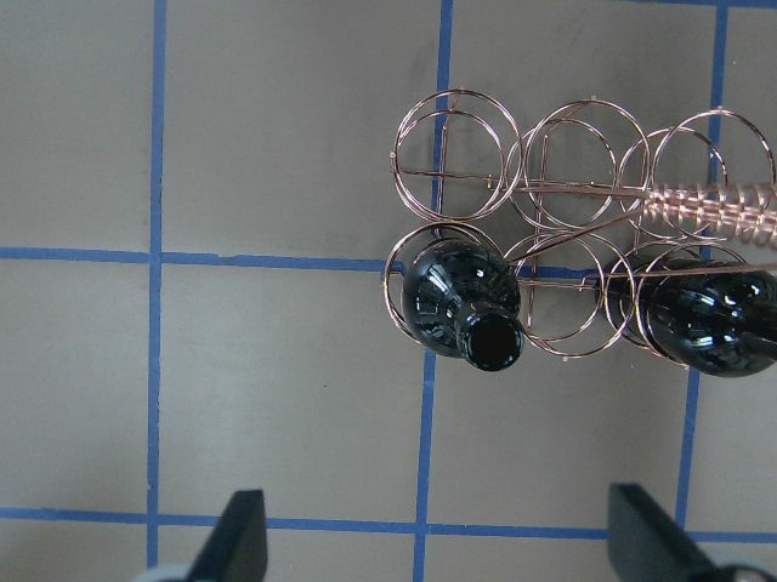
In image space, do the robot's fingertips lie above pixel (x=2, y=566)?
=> yes
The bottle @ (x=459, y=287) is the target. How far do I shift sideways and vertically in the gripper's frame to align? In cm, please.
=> 2.6 cm right; 4.1 cm up
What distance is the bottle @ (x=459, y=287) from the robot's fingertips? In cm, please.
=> about 17.2 cm
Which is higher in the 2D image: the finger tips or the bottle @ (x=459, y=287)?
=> the bottle @ (x=459, y=287)
